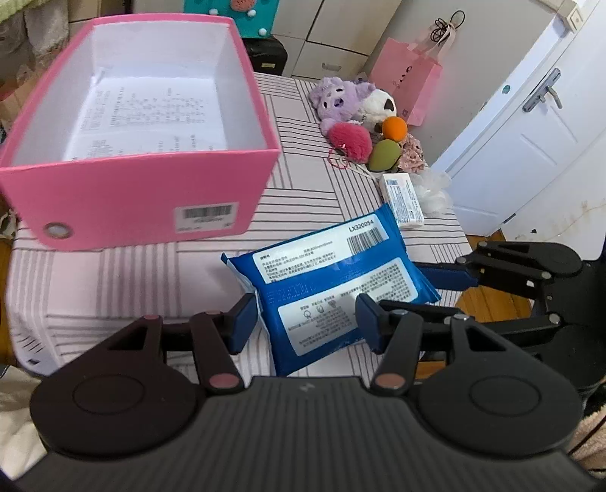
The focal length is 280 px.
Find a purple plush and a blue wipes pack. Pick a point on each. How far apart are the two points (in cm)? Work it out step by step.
Purple plush: at (337, 98), depth ≈ 38.4 cm
Blue wipes pack: at (326, 288), depth ≈ 16.7 cm
Offset across the image ≈ 23.5 cm
Depth offset = 38.4 − 16.7 = 21.7 cm
Straight-line distance = √(offset across the image² + depth offset²) = √(23.5² + 21.7²) = 32.0 cm
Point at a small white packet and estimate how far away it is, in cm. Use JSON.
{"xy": [402, 199], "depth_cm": 34.6}
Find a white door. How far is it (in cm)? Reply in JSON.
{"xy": [530, 133], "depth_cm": 79.4}
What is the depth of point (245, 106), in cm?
24.2
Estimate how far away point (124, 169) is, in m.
0.139
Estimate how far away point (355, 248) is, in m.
0.184
